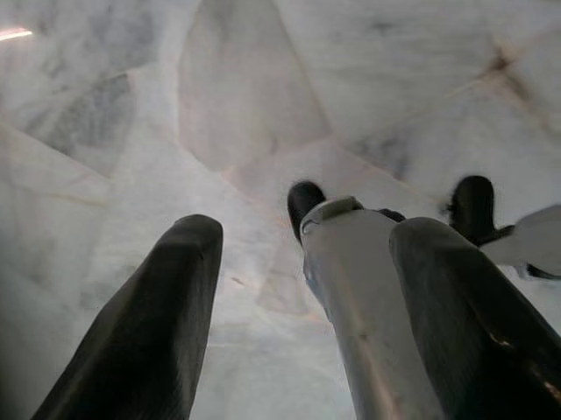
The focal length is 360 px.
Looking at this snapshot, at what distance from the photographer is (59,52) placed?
24.49 inches

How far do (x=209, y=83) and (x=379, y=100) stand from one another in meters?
0.296

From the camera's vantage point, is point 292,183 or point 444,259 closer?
point 444,259

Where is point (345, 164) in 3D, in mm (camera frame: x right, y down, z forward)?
(108, -79, 627)

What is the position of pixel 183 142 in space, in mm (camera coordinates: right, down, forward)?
(-177, -118, 630)

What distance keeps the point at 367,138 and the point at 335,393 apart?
1.575ft

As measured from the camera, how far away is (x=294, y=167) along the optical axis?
628 mm

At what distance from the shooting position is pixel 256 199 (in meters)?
0.635

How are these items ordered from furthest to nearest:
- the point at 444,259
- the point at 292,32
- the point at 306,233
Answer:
the point at 292,32 → the point at 306,233 → the point at 444,259

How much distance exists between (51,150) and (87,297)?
0.916 ft

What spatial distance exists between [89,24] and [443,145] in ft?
2.139

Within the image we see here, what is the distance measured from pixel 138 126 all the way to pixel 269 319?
422 millimetres

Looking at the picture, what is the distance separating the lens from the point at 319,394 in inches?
26.68

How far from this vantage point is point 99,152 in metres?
0.637

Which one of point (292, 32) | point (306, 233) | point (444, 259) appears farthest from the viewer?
point (292, 32)

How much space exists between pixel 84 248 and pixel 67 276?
0.066m

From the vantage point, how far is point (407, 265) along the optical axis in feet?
0.304

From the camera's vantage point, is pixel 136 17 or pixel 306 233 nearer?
pixel 306 233

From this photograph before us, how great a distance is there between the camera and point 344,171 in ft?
2.063

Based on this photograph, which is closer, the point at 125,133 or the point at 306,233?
the point at 306,233

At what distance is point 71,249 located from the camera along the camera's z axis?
66.0 cm

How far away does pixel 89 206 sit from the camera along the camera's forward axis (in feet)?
2.125

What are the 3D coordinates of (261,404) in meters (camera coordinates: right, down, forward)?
(-0.043, 0.375, 0.681)
